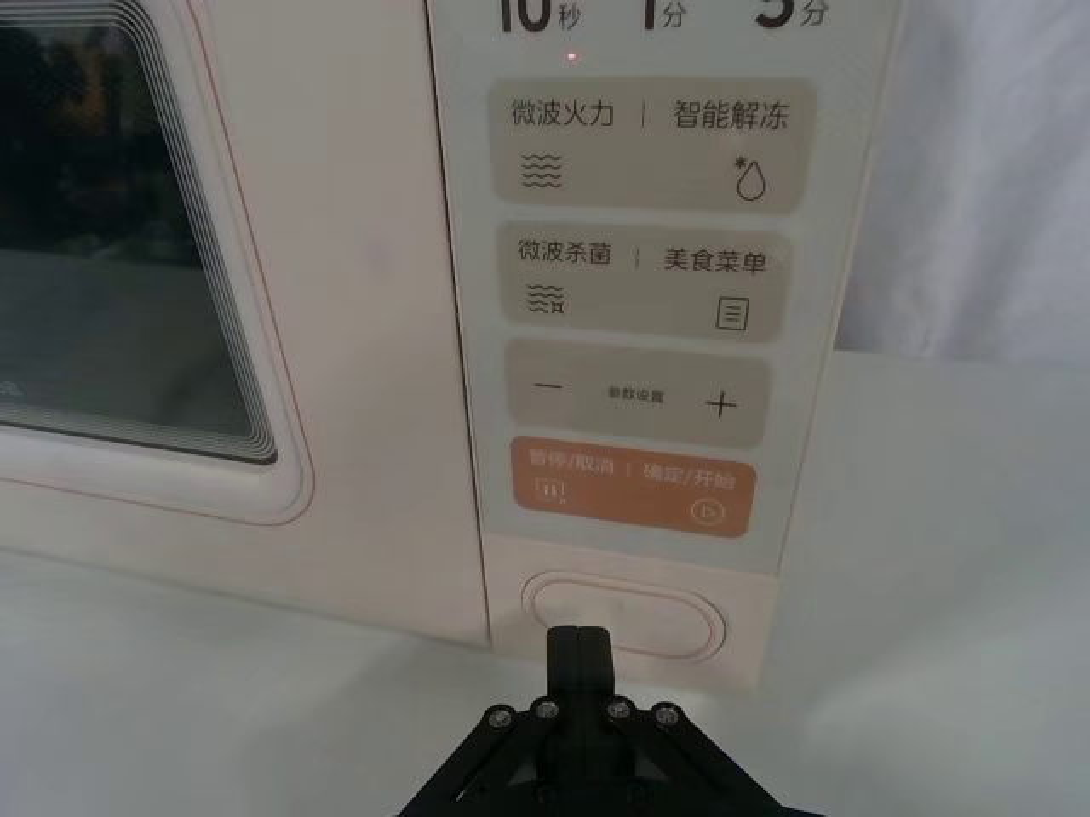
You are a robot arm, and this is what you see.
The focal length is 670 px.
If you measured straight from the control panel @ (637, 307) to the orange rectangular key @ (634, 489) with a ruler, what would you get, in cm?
I get 4.8cm.

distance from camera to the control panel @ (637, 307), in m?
It's 0.140m away.

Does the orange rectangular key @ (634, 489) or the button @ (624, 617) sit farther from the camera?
The button, it's more distant.

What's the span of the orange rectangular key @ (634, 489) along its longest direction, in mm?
59mm or so.

